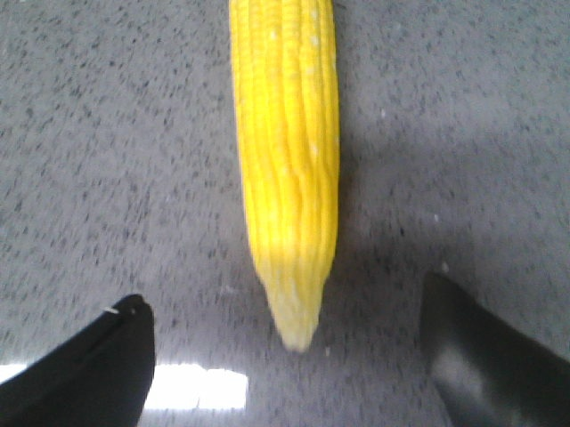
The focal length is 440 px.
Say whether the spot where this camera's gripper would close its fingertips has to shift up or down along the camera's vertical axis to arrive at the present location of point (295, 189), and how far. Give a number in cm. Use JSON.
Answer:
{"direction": "up", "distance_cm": 3.8}

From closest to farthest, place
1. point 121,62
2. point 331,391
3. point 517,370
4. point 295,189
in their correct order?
1. point 517,370
2. point 295,189
3. point 331,391
4. point 121,62

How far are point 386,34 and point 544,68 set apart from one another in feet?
0.294

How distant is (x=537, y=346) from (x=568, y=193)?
183mm

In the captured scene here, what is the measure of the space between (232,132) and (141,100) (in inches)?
2.02

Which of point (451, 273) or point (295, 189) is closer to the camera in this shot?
point (295, 189)

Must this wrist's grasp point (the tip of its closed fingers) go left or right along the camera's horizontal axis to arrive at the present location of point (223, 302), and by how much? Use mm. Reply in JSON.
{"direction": "left", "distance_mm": 32}

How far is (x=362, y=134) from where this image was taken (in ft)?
0.772

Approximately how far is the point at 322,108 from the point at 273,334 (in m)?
0.110

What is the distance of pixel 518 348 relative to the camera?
0.082m

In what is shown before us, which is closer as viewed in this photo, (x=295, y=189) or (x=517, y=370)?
(x=517, y=370)

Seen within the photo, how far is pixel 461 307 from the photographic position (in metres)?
0.099

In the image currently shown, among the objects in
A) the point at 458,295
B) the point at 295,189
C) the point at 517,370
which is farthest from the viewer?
the point at 295,189

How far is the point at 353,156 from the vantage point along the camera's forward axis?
23.3cm

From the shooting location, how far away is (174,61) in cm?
24.0

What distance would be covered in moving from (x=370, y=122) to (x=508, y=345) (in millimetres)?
169

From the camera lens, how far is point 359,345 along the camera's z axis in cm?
21.5

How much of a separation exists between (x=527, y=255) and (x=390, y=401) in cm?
10.1

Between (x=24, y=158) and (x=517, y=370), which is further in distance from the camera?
(x=24, y=158)

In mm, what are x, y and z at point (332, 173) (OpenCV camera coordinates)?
(22, -13, 194)

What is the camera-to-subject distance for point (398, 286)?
0.724ft

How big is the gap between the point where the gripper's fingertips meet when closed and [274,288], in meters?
0.072

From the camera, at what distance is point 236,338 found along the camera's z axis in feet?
0.699

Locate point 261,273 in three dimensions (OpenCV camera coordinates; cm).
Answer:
(-0.9, 3.1, 19.2)

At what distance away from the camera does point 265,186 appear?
187 mm

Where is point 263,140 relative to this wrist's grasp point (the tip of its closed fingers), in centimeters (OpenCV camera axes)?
(-1.1, -5.9, 7.2)

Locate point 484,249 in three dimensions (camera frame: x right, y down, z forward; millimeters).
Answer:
(103, 24, 226)
